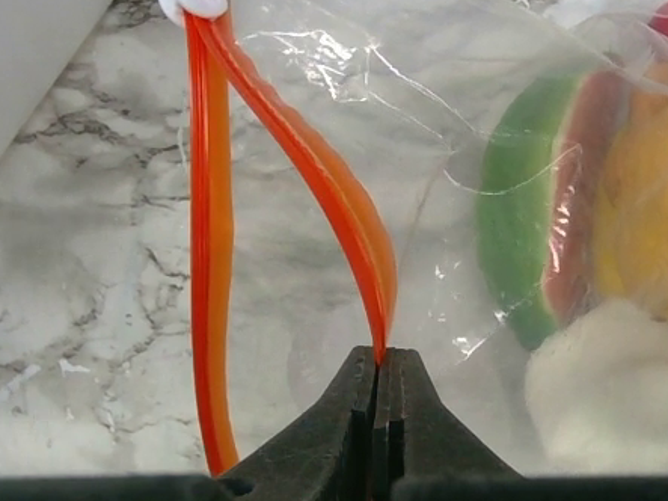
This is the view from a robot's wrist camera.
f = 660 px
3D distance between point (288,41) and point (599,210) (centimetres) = 18.2
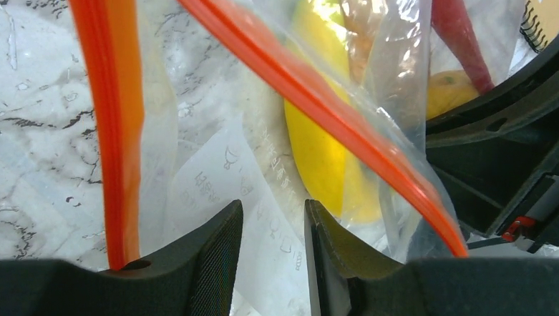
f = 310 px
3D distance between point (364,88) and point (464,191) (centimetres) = 8.1
